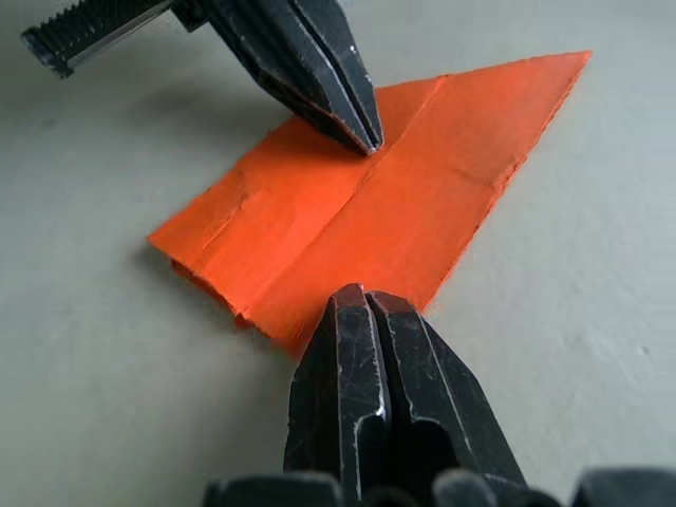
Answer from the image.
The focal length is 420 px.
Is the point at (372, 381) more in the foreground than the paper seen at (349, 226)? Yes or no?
yes
